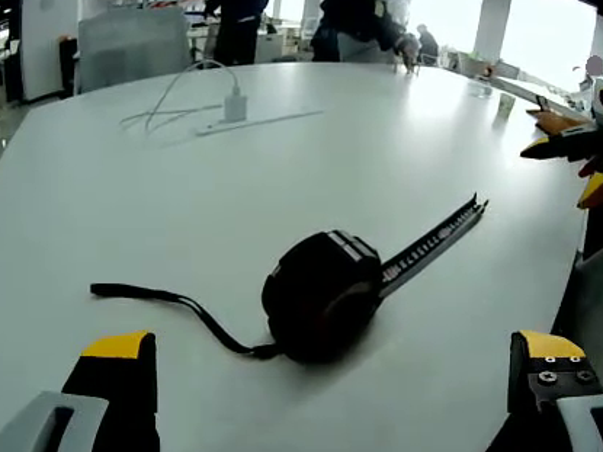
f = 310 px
[request] Depth reading at the spot at pixel (311, 422), in m?
[reply] 0.178 m
[request] what is distance of the spot at pixel (333, 442) to the camera
Answer in m.
[reply] 0.166 m
[request] is the spot at pixel (92, 125) closer than 1 m to the camera
Reply YES or NO.
[reply] YES
[request] Estimate how far from the lens the spot at pixel (570, 0) is. Answer in m.
[reply] 2.467 m
[request] how far between the spot at pixel (311, 422) and the spot at pixel (92, 125)
Answer in m.
[reply] 0.684 m
